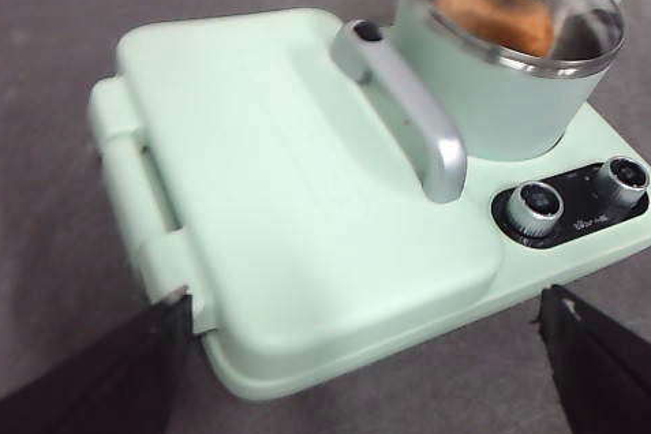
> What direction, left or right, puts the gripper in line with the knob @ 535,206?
Easy: right.
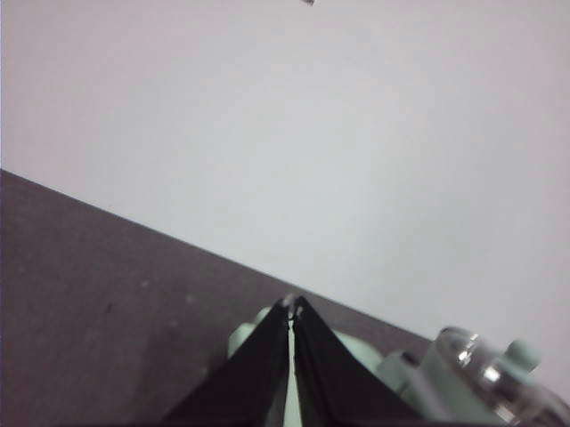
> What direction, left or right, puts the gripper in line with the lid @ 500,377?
Easy: right.
